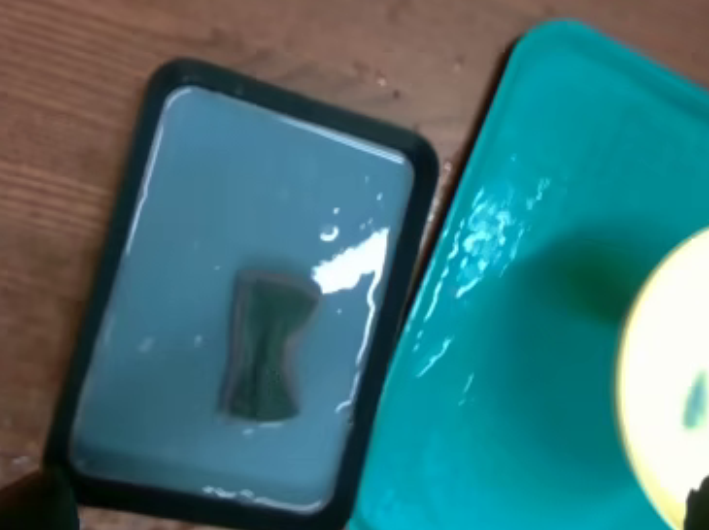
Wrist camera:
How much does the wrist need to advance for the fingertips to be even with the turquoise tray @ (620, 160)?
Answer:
40.5 cm.
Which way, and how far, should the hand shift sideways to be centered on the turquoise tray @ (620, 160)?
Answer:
Right: 18.2 cm.
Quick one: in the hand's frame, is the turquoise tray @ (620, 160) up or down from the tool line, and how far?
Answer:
Down: 5.9 cm.
